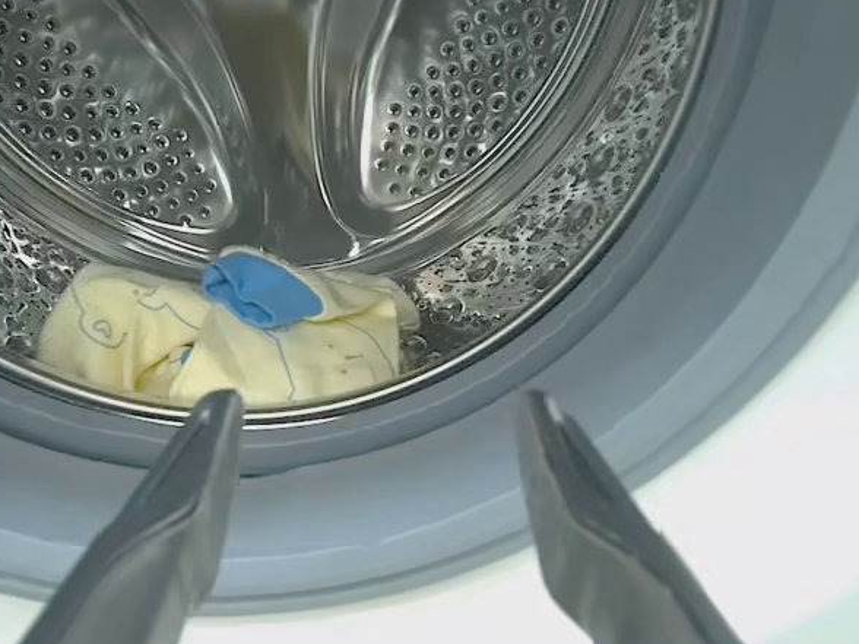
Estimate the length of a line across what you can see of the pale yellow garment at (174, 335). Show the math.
True size: about 17.7 cm
Edges: (41, 334), (399, 337)
Apparent size = sqrt((399 - 41)^2 + (337 - 334)^2) = 358 px
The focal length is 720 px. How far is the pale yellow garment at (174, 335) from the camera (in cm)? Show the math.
Distance = focal length * true size / apparent size = 720 * 17.7 / 358 = 35.6 cm
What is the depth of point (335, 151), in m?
0.501
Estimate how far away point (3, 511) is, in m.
0.214
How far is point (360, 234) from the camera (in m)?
0.525
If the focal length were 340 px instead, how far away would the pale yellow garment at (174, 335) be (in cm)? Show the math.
Distance = focal length * true size / apparent size = 340 * 17.7 / 358 = 16.8 cm
